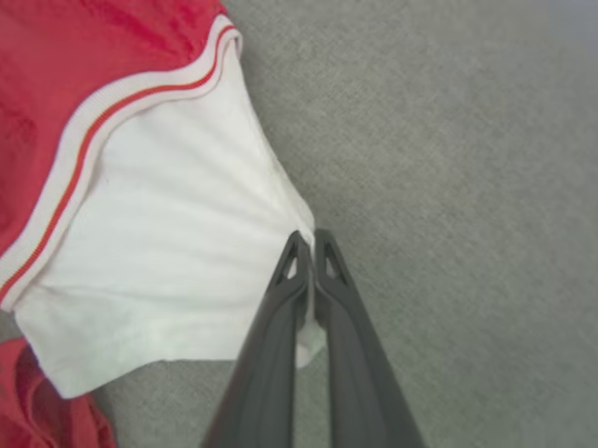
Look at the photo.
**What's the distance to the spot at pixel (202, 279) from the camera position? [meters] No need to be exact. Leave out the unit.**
0.13

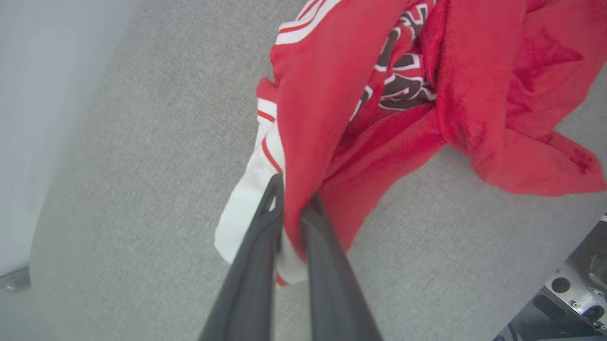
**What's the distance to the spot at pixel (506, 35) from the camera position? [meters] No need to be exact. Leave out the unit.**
0.12

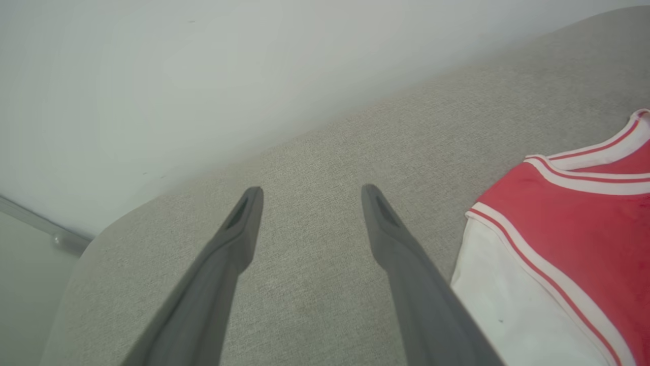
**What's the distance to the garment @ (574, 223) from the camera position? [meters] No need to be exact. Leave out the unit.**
0.19

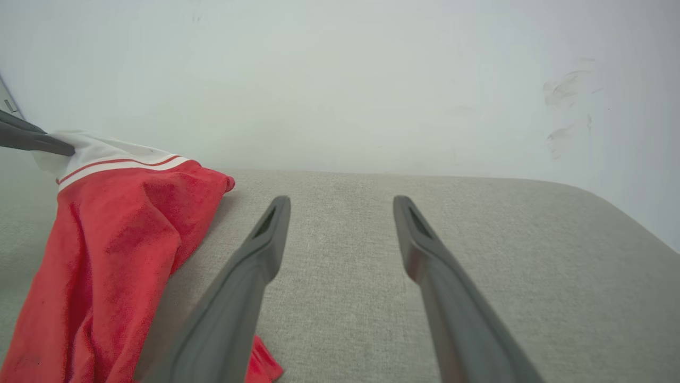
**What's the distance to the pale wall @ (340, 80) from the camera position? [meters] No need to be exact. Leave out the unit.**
0.54

